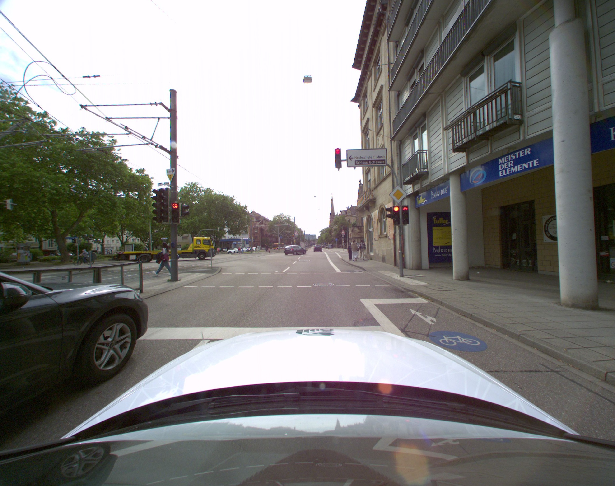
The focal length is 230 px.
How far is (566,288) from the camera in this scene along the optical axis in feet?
15.5

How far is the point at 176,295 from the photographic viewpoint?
692 cm

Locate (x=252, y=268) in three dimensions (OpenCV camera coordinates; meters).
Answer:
(-3.86, 1.72, 14.83)

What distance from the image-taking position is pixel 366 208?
1985cm

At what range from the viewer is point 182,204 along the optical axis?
31.7ft

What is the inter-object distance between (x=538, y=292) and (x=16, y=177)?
3929 cm

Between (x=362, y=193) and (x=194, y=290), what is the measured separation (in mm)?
17767

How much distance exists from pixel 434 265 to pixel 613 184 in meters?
6.77

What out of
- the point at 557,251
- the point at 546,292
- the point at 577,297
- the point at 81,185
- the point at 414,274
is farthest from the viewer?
the point at 81,185

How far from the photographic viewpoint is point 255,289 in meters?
7.62

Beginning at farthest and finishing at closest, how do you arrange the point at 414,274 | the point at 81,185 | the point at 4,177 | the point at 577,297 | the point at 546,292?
the point at 81,185
the point at 4,177
the point at 414,274
the point at 546,292
the point at 577,297

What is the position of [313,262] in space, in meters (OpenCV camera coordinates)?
(0.14, 1.81, 20.39)

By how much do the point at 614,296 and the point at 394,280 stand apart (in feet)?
17.5

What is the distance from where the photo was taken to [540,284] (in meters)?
6.93

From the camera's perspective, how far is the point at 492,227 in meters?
11.5

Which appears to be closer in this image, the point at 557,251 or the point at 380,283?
the point at 557,251

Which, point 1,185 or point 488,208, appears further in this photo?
point 1,185

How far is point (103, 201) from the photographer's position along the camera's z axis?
91.8ft

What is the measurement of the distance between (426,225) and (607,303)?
7.71m

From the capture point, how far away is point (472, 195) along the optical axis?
12143 millimetres

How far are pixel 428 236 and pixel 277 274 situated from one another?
8.16m

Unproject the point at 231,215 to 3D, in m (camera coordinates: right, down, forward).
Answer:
(-24.71, -7.91, 70.85)
